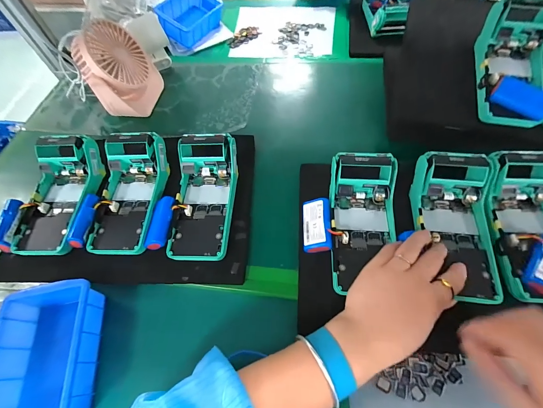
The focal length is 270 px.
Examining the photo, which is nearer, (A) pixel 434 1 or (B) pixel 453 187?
(B) pixel 453 187

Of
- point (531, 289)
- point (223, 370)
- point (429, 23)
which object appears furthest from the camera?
point (429, 23)

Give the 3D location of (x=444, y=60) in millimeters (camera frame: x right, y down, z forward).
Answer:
(277, -230, 430)

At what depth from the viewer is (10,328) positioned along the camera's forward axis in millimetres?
294

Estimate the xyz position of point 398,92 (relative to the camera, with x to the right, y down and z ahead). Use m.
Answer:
(0.214, -0.187, 0.452)

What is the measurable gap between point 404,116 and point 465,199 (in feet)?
0.624

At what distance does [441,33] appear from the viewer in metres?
0.431

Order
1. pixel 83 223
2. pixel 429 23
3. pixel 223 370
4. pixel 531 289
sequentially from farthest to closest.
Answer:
pixel 429 23
pixel 83 223
pixel 531 289
pixel 223 370

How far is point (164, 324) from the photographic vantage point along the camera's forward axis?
33.6 cm

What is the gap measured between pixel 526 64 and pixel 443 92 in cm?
10.1

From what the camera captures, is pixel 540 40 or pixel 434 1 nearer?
pixel 540 40

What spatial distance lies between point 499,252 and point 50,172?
1.984 ft

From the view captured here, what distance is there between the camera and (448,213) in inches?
13.42

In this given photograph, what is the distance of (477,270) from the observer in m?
0.298

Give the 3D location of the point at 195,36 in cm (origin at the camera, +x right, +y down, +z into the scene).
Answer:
(-17.6, -38.8, 62.4)

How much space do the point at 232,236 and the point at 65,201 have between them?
0.824 ft

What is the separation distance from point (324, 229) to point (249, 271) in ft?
0.356

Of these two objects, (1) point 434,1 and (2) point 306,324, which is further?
(1) point 434,1

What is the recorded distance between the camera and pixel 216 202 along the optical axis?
0.373m

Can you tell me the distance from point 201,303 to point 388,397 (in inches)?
8.97

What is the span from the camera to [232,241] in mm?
355

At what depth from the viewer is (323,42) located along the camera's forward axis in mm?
607

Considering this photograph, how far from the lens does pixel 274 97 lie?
508mm
